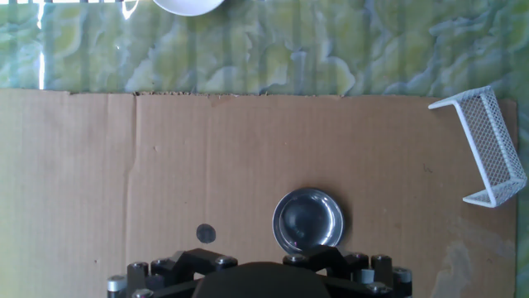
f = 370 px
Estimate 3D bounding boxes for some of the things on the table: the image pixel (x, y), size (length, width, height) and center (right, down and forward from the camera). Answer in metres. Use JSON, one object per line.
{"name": "white mesh toy goal", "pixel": [502, 175], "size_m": [0.115, 0.071, 0.063], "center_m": [0.216, -0.004, 0.382]}

